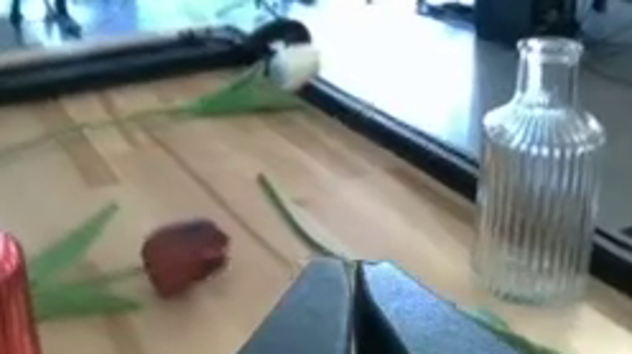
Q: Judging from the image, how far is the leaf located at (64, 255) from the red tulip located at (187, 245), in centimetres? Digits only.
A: 7.2
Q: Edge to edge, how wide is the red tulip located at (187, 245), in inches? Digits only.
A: 1.7
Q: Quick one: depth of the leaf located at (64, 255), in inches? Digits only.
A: 17.4
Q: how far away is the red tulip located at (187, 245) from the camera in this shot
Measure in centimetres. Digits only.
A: 42.0
